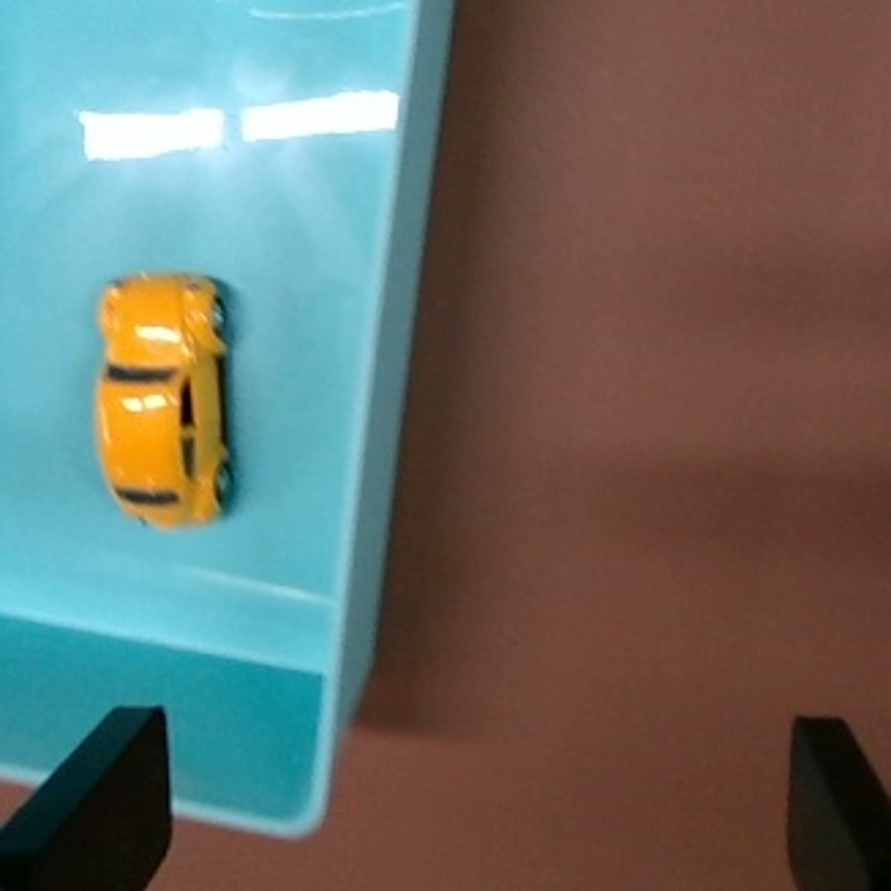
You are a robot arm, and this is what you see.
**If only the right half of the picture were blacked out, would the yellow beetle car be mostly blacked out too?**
No

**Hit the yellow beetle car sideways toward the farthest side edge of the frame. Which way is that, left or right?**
Right

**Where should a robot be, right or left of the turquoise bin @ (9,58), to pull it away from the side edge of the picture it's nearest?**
Right

